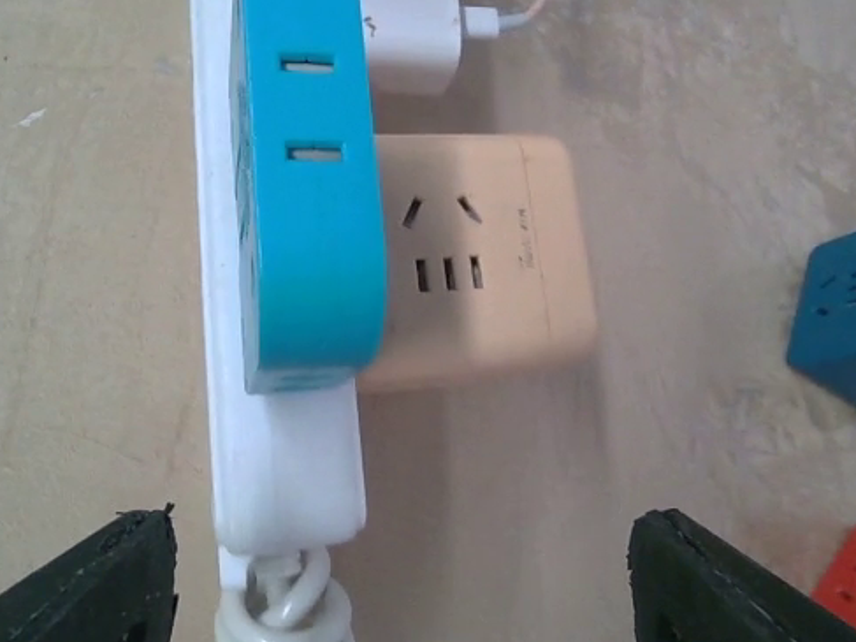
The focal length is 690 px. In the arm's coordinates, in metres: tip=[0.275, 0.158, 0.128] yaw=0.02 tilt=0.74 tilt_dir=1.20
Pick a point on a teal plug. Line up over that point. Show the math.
Teal plug: at (304, 159)
Going straight down, the gripper lands at: (334, 528)
Error right in the image ≈ -0.018 m
Error up in the image ≈ 0.050 m
Image right, in the arm's axes = (cos(yaw), sin(yaw)) = (cos(0.02), sin(0.02)) = (1.000, 0.020)
Image up, in the arm's axes = (-sin(yaw), cos(yaw)) = (-0.020, 1.000)
Move = error right × image right + error up × image up = -0.018 × (1.000, 0.020) + 0.050 × (-0.020, 1.000) = (-0.019, 0.050) m
Goal = tip + move = (0.275, 0.158) + (-0.019, 0.050) = (0.256, 0.208) m
Length of the move = √((-0.019)² + 0.050²) = 0.053 m
Lined up already (within 0.02 m)? 0.053 ≥ 0.02, so no
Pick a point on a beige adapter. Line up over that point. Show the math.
Beige adapter: at (486, 241)
Going straight down, the gripper lands at: (334, 528)
Error right in the image ≈ 0.033 m
Error up in the image ≈ 0.061 m
Image right, in the arm's axes = (cos(yaw), sin(yaw)) = (cos(0.02), sin(0.02)) = (1.000, 0.020)
Image up, in the arm's axes = (-sin(yaw), cos(yaw)) = (-0.020, 1.000)
Move = error right × image right + error up × image up = 0.033 × (1.000, 0.020) + 0.061 × (-0.020, 1.000) = (0.032, 0.062) m
Goal = tip + move = (0.275, 0.158) + (0.032, 0.062) = (0.307, 0.220) m
Length of the move = √(0.032² + 0.062²) = 0.070 m
Lined up already (within 0.02 m)? 0.070 ≥ 0.02, so no
